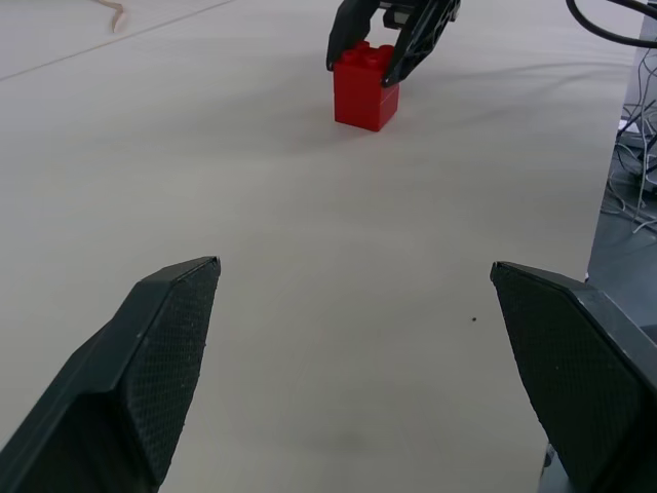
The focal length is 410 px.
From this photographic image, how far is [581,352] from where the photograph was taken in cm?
6.8

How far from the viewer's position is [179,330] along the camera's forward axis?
7.4cm

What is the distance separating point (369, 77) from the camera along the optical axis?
0.814ft

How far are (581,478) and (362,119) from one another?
0.762ft

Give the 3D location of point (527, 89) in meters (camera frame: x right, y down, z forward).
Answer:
(0.150, -0.119, 0.303)

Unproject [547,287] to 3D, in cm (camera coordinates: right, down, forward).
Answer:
(4.3, 0.8, 7.8)

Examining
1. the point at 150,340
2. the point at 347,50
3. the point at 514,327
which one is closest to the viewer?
the point at 150,340

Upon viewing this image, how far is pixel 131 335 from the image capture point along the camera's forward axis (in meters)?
0.063

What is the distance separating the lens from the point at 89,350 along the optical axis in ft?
0.203

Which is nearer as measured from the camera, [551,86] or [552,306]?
[552,306]

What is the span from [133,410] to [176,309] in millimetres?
19

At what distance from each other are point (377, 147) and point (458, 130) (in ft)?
0.185

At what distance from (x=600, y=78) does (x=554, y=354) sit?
33.6cm

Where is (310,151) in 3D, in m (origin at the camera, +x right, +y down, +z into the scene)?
(-0.011, -0.058, 0.246)

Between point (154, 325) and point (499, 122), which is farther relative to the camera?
point (499, 122)

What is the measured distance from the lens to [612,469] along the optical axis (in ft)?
0.198

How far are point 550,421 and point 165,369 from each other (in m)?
0.070

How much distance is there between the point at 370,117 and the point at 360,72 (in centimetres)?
2.8

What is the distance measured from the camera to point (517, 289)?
90 millimetres

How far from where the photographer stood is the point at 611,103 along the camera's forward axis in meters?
0.290

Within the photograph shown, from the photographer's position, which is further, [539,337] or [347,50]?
[347,50]

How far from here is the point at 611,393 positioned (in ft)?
0.201

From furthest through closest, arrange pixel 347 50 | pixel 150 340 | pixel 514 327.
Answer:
pixel 347 50
pixel 514 327
pixel 150 340
